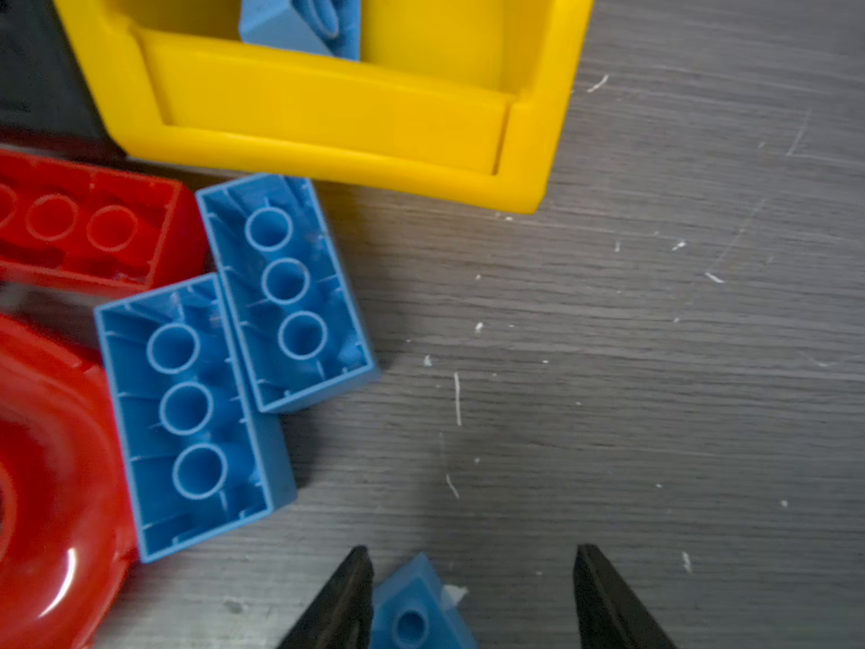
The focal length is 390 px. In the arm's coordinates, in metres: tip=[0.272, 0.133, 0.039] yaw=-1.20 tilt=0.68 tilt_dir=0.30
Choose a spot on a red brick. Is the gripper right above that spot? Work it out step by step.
Red brick: pixel (65, 225)
Going straight down, the gripper lands at: (468, 532)
Gap right in the image ~ -0.116 m
Gap up in the image ~ 0.085 m
Image right, in the arm's axes = (cos(yaw), sin(yaw)) = (cos(-1.20), sin(-1.20)) = (0.362, -0.932)
Image up, in the arm's axes = (-sin(yaw), cos(yaw)) = (0.932, 0.362)
Move = gap right * image right + gap up * image up = -0.116 * (0.362, -0.932) + 0.085 * (0.932, 0.362) = (0.037, 0.139) m
Goal = tip + move = (0.272, 0.133) + (0.037, 0.139) = (0.309, 0.272) m
Distance to move = sqrt(0.037**2 + 0.139**2) = 0.144 m
Lined up (within 0.02 m)? 0.144 >= 0.02, so no
